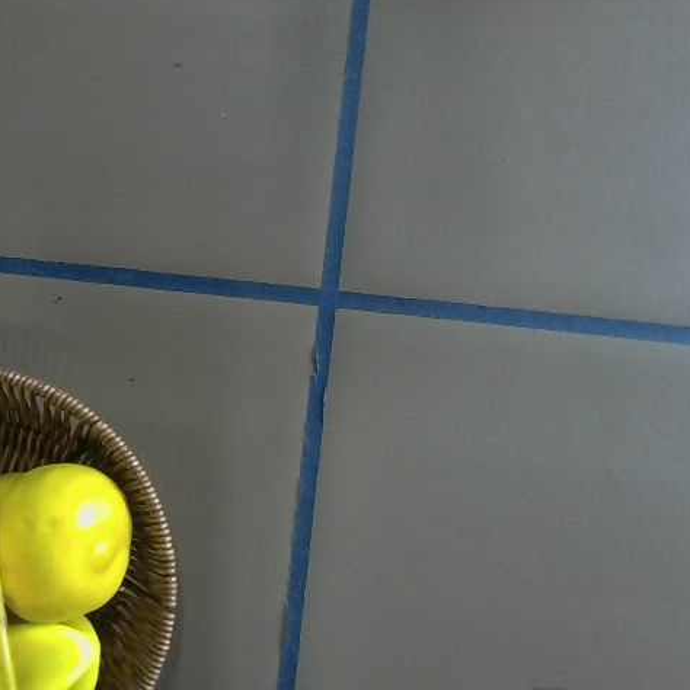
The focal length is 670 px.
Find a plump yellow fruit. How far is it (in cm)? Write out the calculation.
Position in the image: (57, 516)
Endpoints: (47, 464), (79, 613)
Span in pixels = √((79 − 47)² + (613 − 464)²) = 152 px
Actual span ≈ 7.4 cm
Distance from the camera = focal length × actual span / span in pixels = 670 × 7.4 / 152 = 32.6 cm
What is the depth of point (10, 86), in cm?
40.6
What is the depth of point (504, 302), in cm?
38.7
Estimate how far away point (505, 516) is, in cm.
38.5
